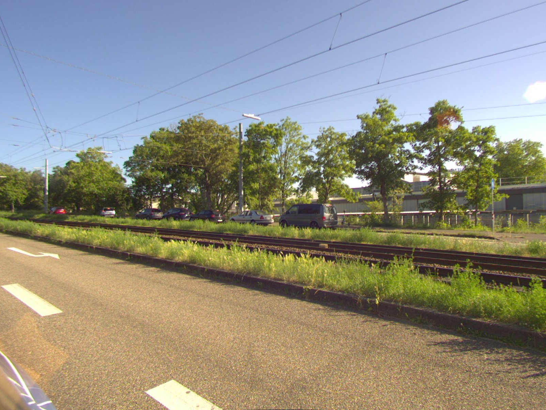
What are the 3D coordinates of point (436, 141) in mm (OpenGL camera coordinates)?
(12698, 4800, -25869)

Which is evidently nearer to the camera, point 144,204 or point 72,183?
point 144,204

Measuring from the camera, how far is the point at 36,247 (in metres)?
13.4

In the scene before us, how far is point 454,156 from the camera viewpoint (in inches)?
984

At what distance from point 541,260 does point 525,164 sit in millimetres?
84534

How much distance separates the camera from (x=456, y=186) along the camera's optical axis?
26.8 meters

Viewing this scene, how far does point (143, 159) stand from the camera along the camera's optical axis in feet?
155

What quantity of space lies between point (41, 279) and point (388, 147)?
2252 cm

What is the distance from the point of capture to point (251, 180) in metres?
42.6

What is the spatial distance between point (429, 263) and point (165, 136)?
4726cm

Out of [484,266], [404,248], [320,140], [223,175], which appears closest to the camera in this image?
[484,266]

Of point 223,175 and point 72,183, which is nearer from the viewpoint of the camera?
point 223,175

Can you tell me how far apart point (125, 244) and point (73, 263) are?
146cm

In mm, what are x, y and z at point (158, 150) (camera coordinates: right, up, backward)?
(-18370, 8575, -55601)

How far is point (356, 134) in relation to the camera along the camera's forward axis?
29080mm

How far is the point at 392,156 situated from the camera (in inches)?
964

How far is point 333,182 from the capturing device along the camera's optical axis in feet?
120

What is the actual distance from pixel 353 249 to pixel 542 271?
601 centimetres

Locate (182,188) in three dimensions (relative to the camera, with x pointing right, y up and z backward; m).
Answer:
(-15.29, 2.67, -58.21)

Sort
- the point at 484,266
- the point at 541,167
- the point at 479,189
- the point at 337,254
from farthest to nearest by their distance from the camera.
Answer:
the point at 541,167, the point at 479,189, the point at 337,254, the point at 484,266

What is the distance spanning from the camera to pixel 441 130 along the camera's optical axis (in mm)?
25006

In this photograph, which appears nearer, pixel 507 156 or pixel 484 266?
pixel 484 266

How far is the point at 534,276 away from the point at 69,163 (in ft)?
290
